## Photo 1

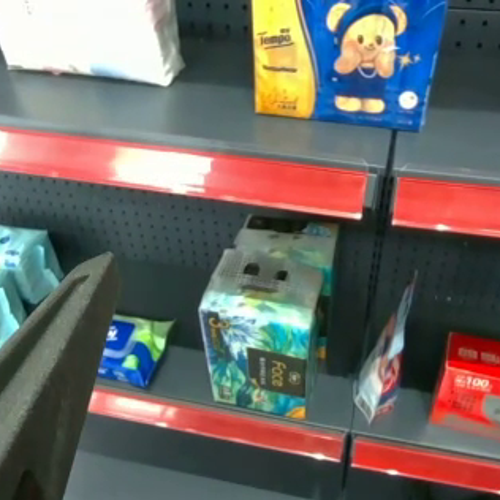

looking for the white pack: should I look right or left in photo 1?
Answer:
left
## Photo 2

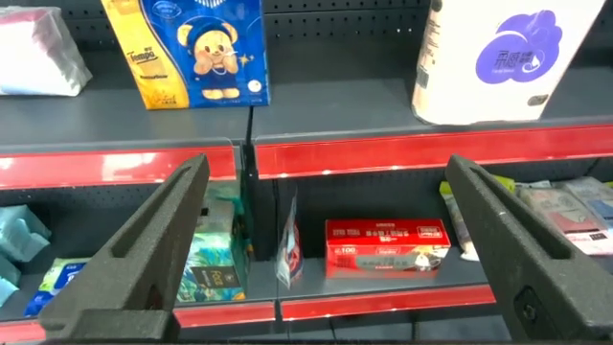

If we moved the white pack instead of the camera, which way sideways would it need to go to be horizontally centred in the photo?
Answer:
right
